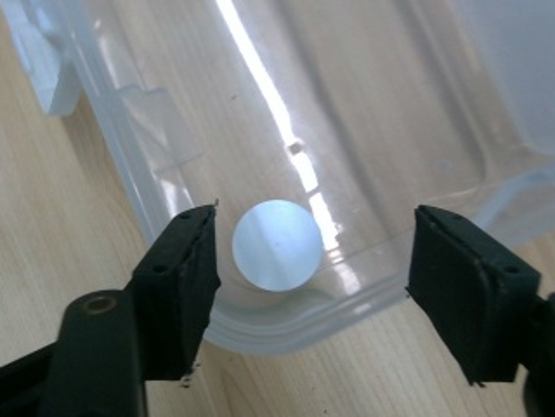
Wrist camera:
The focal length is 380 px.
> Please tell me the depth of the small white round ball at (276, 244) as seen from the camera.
16.1 centimeters
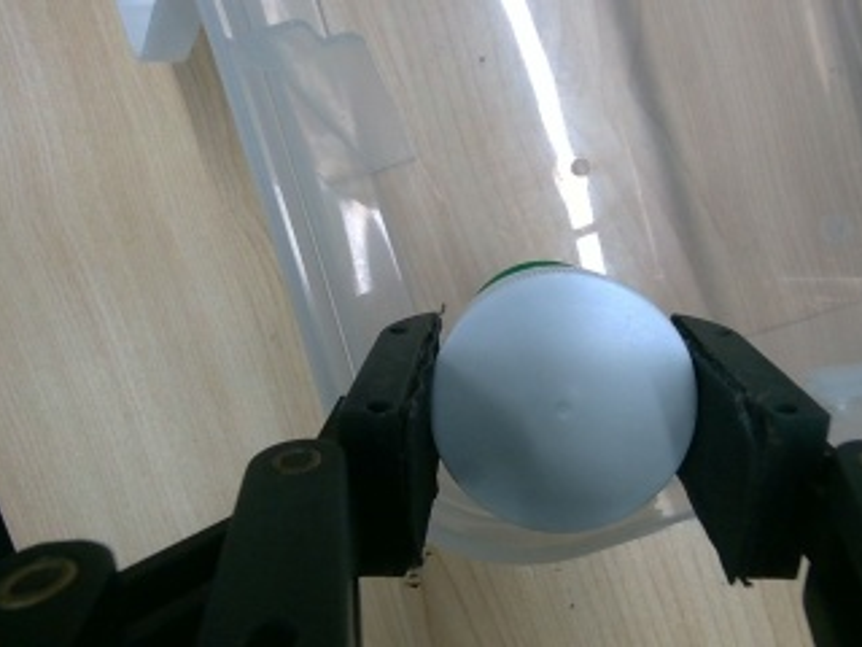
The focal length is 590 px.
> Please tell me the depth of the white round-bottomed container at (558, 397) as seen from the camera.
8.5 centimeters
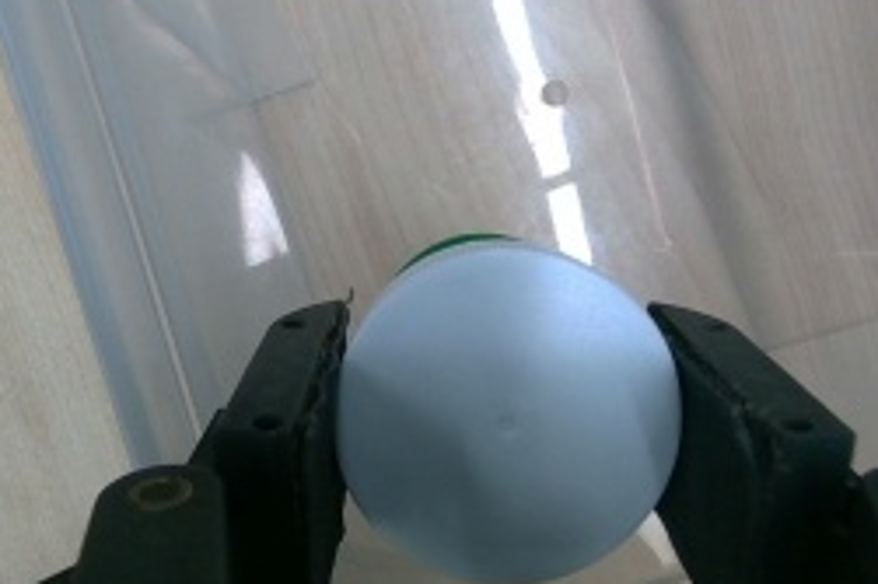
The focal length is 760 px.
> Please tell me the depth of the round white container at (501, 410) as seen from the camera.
8.5 centimeters
